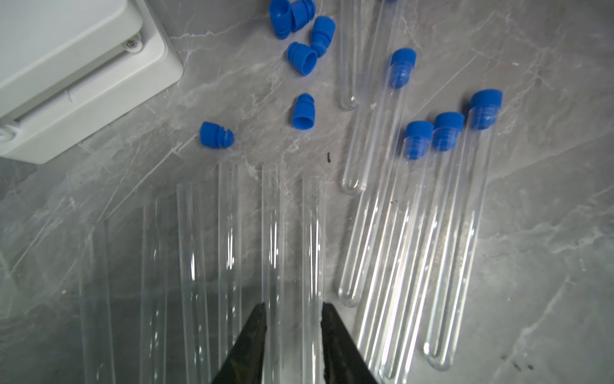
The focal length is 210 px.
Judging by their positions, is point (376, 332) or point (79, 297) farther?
point (79, 297)

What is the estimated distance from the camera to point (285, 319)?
139 millimetres

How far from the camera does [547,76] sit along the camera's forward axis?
0.145 meters

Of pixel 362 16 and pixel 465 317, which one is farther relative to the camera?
pixel 362 16

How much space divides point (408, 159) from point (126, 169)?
0.207 meters

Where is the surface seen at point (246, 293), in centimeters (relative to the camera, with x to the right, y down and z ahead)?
(-3.5, 6.3, 14.4)

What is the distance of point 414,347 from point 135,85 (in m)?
0.249

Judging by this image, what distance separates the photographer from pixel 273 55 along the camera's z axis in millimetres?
166

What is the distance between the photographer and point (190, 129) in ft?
0.539

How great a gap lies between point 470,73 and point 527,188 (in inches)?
3.21

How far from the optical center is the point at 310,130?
15.5 centimetres

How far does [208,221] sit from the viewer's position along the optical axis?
6.03 inches

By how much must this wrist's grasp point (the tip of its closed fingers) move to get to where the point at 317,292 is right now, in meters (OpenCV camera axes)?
(0.012, 0.010, 0.045)

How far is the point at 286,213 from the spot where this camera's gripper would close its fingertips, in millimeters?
66

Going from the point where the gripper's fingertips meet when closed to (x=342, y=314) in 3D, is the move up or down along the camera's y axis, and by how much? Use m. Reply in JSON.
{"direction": "down", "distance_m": 0.022}

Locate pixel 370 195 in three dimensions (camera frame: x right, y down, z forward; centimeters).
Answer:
(4.9, 0.2, 14.5)

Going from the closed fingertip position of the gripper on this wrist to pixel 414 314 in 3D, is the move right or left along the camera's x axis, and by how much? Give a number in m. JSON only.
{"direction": "right", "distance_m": 0.072}

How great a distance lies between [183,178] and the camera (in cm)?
15.9

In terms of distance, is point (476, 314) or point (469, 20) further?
point (469, 20)

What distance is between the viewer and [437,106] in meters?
0.149

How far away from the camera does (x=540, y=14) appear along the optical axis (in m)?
0.151

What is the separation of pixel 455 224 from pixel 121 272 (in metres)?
0.231

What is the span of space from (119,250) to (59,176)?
0.080m

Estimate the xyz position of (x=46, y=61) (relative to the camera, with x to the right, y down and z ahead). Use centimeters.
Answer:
(-14.2, -7.0, 12.1)

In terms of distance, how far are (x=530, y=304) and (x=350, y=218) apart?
4.52 inches
